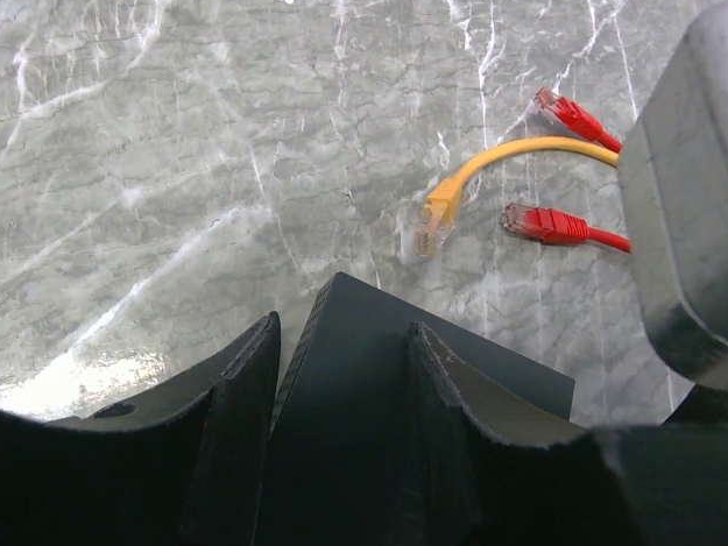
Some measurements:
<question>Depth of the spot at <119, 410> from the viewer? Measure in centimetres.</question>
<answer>~7.6 cm</answer>
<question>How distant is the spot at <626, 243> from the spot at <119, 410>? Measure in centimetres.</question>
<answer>~23.5 cm</answer>
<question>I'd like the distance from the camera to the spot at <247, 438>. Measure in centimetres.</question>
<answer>~10.4 cm</answer>
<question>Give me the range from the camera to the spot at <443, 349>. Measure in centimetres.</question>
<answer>~11.5 cm</answer>
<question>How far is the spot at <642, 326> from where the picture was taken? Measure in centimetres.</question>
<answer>~22.3 cm</answer>
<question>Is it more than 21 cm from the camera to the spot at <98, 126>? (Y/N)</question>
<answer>N</answer>
